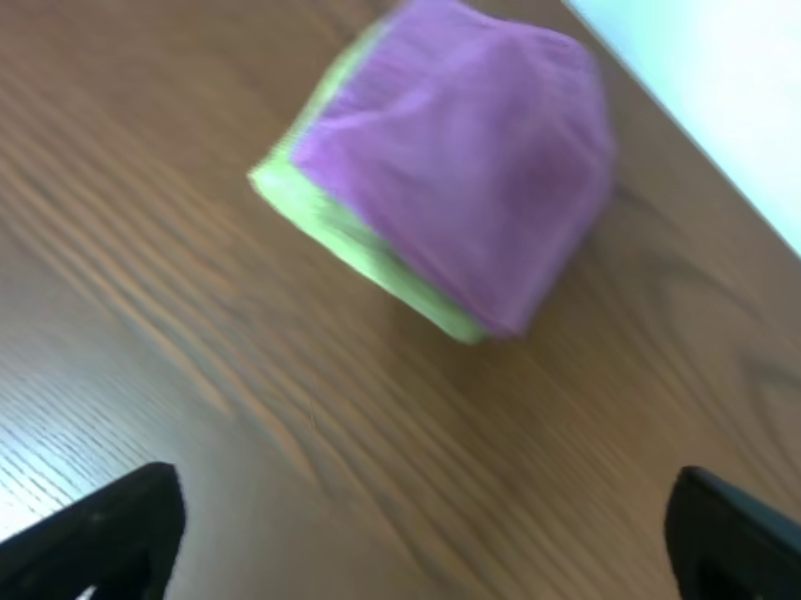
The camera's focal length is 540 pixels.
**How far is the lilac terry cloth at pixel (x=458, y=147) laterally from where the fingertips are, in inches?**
right: 0.8

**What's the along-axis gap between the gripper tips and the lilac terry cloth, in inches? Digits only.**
8.4

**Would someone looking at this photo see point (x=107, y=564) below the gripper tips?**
yes

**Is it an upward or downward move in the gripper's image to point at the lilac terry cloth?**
up

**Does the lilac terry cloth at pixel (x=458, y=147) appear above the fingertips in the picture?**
yes

